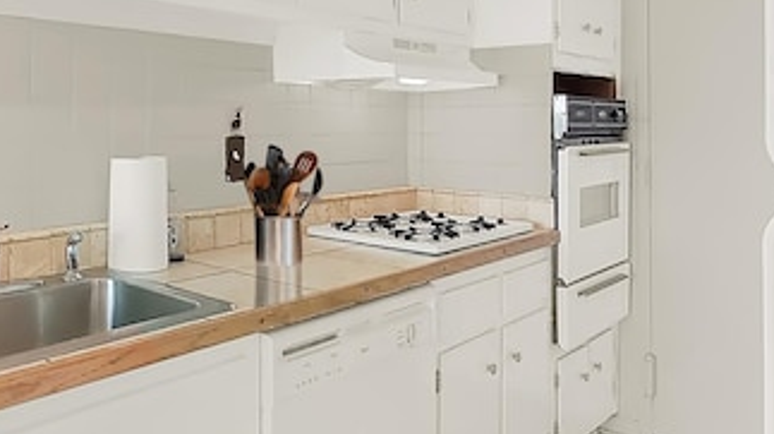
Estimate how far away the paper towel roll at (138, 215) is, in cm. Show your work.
Edge pixels: (138, 157), (138, 273)
Physical size: about 30.4 cm
Apparent size = 273 - 157 = 116 px
Focal length: about 710 px
Depth = focal length * physical size / apparent size = 710 * 30.4 / 116 = 186.1 cm
